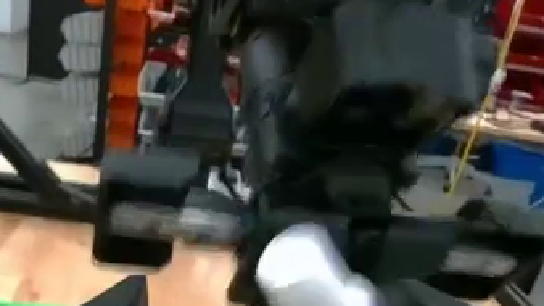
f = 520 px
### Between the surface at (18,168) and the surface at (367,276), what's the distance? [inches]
18 inches

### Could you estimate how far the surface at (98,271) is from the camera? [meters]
0.49 meters

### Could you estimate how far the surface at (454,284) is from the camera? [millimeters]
231 millimeters

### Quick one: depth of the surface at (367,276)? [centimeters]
19 centimeters

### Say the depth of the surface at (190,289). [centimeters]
49 centimeters

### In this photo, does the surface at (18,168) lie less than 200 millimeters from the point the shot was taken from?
no

